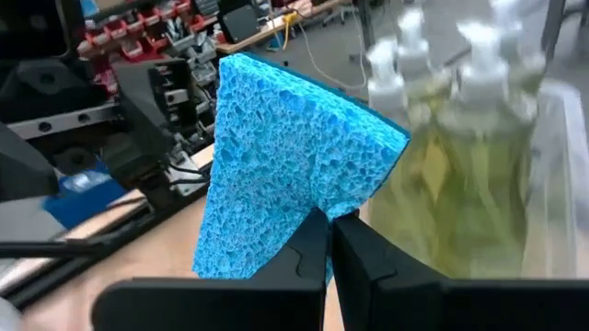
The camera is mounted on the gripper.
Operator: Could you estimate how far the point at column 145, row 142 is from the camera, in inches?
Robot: 7.2 inches
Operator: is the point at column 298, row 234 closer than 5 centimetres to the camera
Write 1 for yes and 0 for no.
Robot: 0
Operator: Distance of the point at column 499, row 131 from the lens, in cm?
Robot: 18.8 centimetres
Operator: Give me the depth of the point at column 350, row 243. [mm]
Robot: 76 millimetres
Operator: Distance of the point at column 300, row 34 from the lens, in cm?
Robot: 453.4 centimetres
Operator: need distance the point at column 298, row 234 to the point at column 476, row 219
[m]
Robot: 0.213 metres
